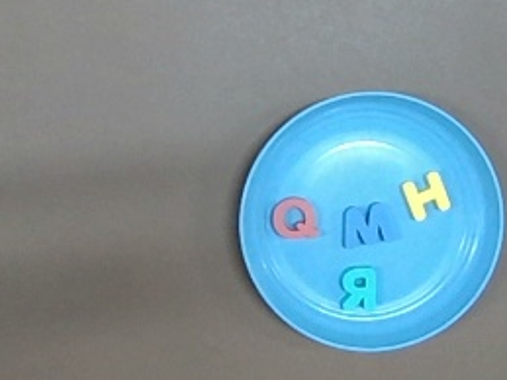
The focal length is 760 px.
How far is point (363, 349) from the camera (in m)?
0.57
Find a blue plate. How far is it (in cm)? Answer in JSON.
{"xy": [372, 216], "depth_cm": 57.9}
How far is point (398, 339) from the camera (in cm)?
57.4
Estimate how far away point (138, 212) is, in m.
0.59
